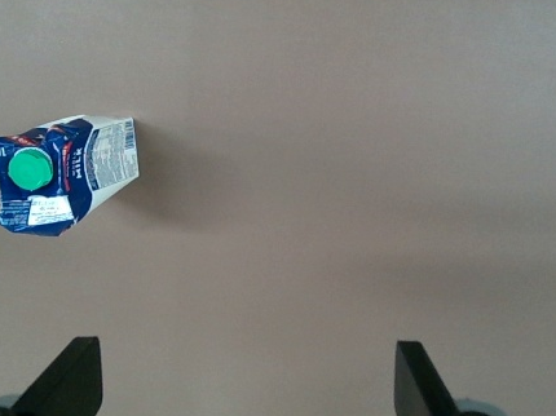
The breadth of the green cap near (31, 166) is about 3.4 centimetres.
